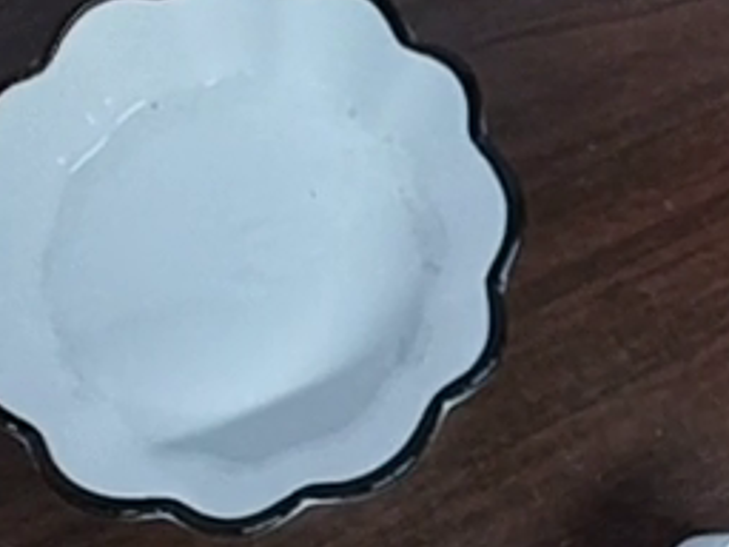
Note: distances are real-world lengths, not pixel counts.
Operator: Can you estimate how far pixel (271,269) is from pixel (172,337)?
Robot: The distance is about 0.032 m.
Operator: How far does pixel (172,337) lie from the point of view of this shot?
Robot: 0.253 m, roughly.
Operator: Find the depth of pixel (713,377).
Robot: Roughly 0.258 m.
